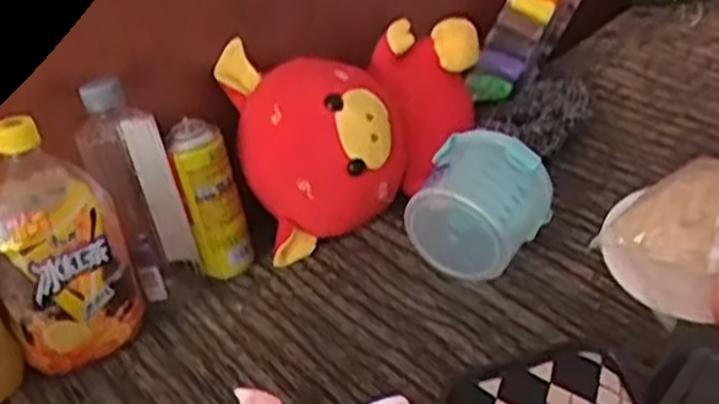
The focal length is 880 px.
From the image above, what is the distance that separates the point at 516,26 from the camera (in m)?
0.883

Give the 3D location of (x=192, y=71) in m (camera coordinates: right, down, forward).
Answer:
(-0.144, -0.113, 0.767)

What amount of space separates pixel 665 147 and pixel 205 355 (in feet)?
1.489

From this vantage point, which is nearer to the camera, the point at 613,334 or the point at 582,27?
the point at 613,334

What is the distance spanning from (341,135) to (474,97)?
0.670 feet

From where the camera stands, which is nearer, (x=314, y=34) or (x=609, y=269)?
(x=609, y=269)

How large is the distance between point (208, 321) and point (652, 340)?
0.345m

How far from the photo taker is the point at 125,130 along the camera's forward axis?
713 millimetres

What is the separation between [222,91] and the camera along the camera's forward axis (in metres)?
0.776

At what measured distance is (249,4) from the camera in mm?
747

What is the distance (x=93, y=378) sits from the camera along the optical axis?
0.681 meters

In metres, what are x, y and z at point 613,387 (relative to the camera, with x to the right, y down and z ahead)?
(0.159, 0.116, 0.553)

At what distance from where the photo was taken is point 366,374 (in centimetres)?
65.0

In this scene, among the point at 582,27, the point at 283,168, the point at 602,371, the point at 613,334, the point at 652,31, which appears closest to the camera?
the point at 602,371

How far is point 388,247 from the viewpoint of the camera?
0.758 metres

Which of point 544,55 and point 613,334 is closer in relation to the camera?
point 613,334

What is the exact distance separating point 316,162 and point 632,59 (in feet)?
1.232

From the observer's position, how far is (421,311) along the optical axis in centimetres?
69.5

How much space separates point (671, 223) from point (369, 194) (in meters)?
0.242

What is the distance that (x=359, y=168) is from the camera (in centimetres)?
74.4

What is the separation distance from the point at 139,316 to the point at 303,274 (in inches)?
5.50

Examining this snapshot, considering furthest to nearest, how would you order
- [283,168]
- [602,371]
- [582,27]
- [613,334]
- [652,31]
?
[582,27], [652,31], [283,168], [613,334], [602,371]

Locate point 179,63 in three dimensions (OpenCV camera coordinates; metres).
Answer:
(-0.155, -0.119, 0.759)
